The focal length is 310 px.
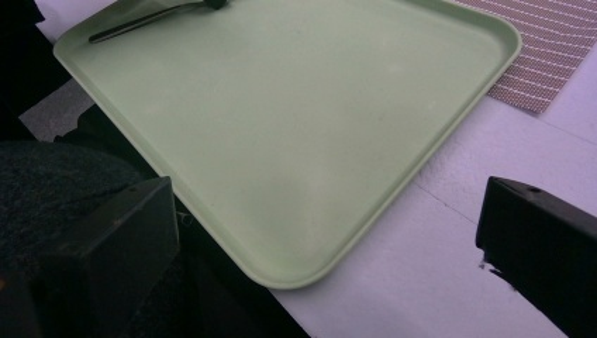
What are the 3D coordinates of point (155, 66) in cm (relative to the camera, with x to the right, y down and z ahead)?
(-13.8, -9.9, 29.5)

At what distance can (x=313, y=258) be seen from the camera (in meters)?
0.178

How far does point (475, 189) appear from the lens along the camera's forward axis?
0.611ft

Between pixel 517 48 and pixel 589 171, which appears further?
pixel 517 48

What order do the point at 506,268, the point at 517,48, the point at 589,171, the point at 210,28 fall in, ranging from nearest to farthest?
1. the point at 506,268
2. the point at 589,171
3. the point at 517,48
4. the point at 210,28

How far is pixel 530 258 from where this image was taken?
76mm

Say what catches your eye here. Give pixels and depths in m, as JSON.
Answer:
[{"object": "fork", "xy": [142, 21], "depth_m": 0.338}]

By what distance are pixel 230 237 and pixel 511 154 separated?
0.187 metres

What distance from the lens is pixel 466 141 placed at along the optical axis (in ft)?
0.668

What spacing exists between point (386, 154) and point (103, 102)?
0.249m

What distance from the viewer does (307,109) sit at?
0.779 feet

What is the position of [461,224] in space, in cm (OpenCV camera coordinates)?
(9.5, 3.3, 17.7)

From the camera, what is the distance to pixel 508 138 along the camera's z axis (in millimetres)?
200

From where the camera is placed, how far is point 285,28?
0.293 metres

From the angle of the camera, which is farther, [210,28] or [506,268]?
[210,28]

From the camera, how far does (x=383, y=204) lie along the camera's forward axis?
0.592 ft

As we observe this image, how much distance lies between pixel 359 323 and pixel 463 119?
15.2 cm

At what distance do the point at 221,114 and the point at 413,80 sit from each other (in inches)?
6.03
